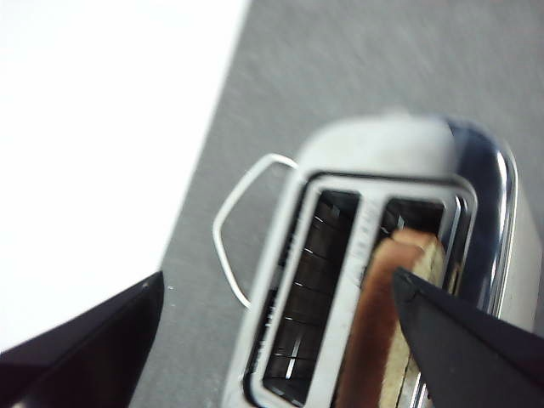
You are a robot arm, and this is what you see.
Is the bread still farther away than 0.046 m along the line the tool tip is pointing? (Y/N)
N

Measure the gap from the fingertips to the toaster. Give it in meters.
0.145 m

In the wrist view, how should the gripper be shifted to sit in line with the bread, in meters?
Right 0.045 m, then down 0.056 m

